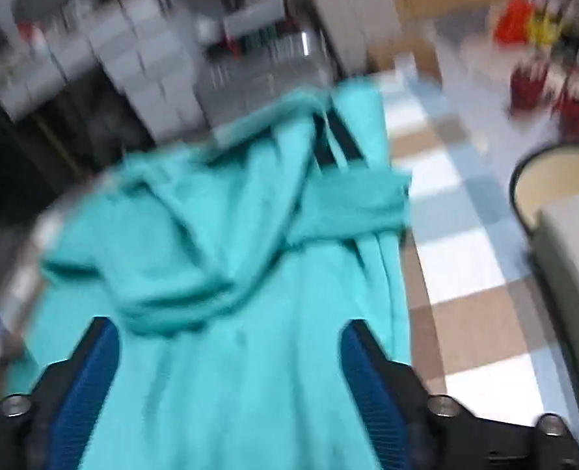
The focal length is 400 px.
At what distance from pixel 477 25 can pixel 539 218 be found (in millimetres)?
1690

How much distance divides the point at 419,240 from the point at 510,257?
0.081 m

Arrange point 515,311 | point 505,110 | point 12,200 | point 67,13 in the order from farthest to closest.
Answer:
point 12,200, point 67,13, point 505,110, point 515,311

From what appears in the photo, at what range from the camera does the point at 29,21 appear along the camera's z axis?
149.9 cm

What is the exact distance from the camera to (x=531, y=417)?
7.74 inches

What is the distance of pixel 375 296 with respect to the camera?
29.8cm

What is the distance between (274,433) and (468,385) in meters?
0.131

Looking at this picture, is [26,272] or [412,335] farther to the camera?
[26,272]

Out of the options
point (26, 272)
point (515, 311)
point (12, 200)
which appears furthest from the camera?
point (12, 200)

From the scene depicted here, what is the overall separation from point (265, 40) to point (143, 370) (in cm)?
110.8

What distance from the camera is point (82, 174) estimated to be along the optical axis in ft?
6.193

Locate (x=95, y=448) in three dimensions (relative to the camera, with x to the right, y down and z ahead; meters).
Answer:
(-0.163, 0.192, 0.288)

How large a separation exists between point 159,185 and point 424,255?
0.275 m

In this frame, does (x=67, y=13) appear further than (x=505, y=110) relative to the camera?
Yes

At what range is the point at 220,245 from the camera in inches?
12.60

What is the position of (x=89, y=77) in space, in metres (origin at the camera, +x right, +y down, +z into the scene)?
(-1.016, -0.822, 1.773)

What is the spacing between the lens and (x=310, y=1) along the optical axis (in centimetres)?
124.7

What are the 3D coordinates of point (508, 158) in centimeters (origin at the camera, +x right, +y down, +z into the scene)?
(58.1, -19.0, 92.9)

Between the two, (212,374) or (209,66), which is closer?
(212,374)

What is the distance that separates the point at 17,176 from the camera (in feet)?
5.522

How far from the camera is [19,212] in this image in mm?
1861

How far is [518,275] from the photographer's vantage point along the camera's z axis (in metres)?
0.270

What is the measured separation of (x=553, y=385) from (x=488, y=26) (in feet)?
5.765
